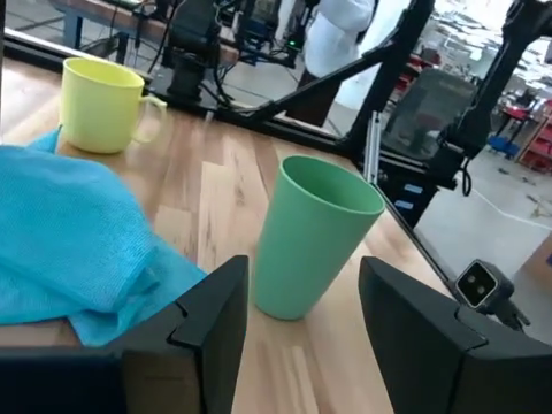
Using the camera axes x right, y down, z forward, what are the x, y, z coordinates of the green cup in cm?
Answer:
3.3, -0.2, 24.6
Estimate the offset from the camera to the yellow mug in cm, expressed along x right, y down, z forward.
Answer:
-18.7, -13.4, 39.7
